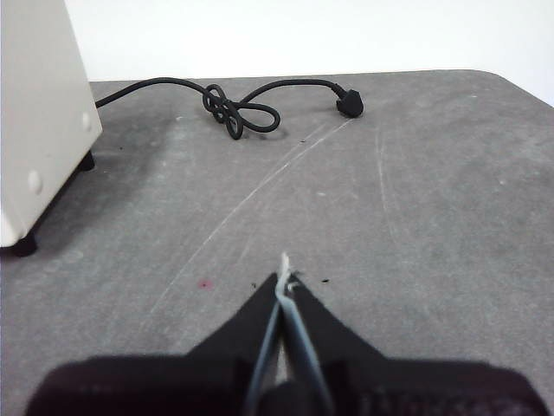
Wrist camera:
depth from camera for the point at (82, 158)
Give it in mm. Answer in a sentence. The range from the camera to the point at (82, 158) is 384 mm.
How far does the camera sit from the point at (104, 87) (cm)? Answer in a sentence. The depth of the point at (104, 87) is 67.2 cm.
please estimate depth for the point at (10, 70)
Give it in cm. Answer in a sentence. Measured from the camera, the point at (10, 70) is 27.6 cm away.
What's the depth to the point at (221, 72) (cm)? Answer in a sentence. The z-distance from the camera to the point at (221, 72) is 69.9 cm.
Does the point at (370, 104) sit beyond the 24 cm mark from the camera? yes
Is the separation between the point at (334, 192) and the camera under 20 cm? no
